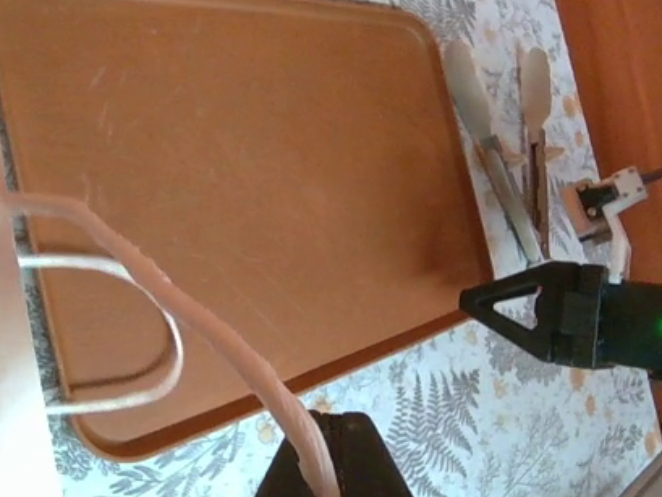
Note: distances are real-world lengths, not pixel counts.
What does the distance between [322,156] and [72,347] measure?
0.221 meters

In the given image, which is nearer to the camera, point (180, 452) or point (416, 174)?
point (180, 452)

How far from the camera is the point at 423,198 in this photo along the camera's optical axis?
52.8 centimetres

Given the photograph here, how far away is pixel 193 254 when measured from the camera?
37.7 cm

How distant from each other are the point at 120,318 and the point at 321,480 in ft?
0.961

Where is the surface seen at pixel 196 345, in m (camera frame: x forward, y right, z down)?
(0.369, -0.078, 0.056)

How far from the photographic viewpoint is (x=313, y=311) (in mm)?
433

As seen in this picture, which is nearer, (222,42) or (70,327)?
(70,327)

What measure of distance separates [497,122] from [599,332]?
29.3 centimetres

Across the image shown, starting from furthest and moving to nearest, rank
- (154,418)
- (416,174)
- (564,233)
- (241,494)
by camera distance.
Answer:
(564,233)
(416,174)
(241,494)
(154,418)

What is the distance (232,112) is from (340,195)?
4.04 inches

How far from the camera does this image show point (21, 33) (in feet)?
1.073

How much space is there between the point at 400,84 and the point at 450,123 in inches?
2.62

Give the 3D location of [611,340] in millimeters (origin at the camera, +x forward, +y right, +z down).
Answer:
(403, 177, 58)

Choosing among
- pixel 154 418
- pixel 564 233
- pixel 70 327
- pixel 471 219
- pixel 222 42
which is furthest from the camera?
pixel 564 233

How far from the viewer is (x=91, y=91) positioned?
0.348 m

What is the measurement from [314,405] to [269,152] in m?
0.172

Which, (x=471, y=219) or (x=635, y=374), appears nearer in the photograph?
(x=471, y=219)

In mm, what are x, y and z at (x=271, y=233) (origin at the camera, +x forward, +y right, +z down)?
(417, -40, -10)

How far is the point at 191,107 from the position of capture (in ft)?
1.282

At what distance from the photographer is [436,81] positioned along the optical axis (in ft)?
1.857

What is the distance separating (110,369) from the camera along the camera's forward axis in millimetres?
334

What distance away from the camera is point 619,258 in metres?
0.418
